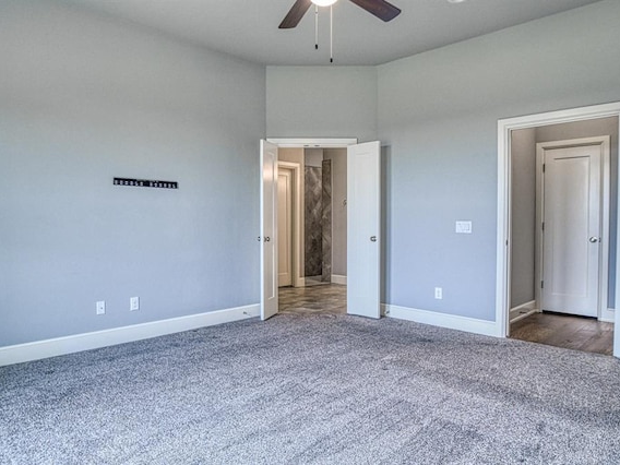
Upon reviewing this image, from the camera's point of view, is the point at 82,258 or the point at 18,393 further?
the point at 82,258

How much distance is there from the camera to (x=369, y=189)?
5066mm

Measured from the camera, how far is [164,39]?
4313mm

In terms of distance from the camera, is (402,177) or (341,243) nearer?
(402,177)

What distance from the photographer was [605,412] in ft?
8.30

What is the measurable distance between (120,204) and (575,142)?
5481 millimetres

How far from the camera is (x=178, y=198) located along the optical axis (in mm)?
4449

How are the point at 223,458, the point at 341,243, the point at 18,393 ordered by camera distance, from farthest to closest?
the point at 341,243
the point at 18,393
the point at 223,458

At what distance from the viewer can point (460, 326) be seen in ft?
14.9

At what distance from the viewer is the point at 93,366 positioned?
133 inches

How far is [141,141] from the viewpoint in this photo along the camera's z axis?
4146 mm

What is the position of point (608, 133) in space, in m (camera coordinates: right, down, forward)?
(3.66, -1.21, 4.95)

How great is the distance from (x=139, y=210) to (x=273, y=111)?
2174mm

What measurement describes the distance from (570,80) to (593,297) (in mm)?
2870

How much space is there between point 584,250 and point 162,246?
5194mm

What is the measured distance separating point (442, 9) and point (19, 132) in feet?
12.7

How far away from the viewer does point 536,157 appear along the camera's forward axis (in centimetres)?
550

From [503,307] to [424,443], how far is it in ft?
8.23

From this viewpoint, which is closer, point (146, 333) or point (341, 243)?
point (146, 333)

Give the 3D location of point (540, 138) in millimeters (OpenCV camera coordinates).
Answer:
(3114, -1274, 5452)

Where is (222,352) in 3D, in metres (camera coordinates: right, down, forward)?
(-0.81, 1.10, 3.75)

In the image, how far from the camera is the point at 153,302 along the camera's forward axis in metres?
4.27

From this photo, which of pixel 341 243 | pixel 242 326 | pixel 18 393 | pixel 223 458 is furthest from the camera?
pixel 341 243
